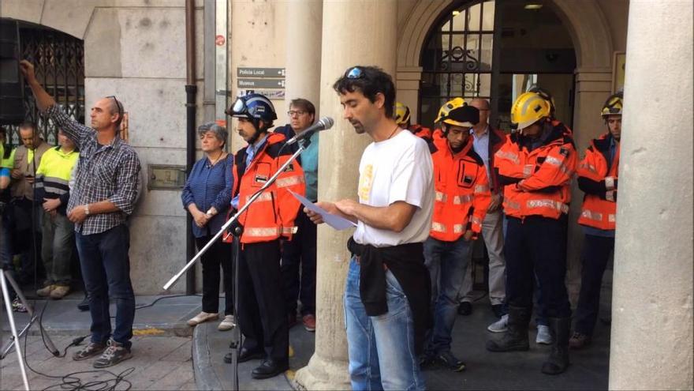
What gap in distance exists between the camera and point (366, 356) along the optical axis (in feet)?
10.9

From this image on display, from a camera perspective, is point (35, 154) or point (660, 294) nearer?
point (660, 294)

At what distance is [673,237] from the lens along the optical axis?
236cm

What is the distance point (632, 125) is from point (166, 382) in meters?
4.05

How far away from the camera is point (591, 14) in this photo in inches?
264

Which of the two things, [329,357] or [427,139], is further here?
[427,139]

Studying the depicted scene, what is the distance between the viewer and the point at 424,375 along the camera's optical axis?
4.68 metres

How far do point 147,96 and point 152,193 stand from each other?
3.77 ft

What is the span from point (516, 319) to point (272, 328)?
1.97m

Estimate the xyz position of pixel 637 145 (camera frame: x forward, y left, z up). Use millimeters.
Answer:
(2469, -1128, 193)

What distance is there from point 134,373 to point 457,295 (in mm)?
2730

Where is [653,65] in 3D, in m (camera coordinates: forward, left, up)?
(2.40, -1.16, 0.49)

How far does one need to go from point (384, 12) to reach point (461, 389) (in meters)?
2.63

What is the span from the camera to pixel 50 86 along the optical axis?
8.33 meters

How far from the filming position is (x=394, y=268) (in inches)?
122

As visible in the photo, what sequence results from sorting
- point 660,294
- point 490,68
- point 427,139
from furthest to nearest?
point 490,68 > point 427,139 > point 660,294

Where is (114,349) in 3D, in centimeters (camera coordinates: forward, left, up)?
(543, 198, -131)

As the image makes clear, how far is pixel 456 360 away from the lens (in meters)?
4.80

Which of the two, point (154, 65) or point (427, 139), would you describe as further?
point (154, 65)

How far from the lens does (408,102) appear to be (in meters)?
7.19

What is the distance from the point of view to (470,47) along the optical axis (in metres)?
7.26

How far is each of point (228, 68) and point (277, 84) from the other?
609 millimetres

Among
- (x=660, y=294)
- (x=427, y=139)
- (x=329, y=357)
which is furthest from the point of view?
(x=427, y=139)
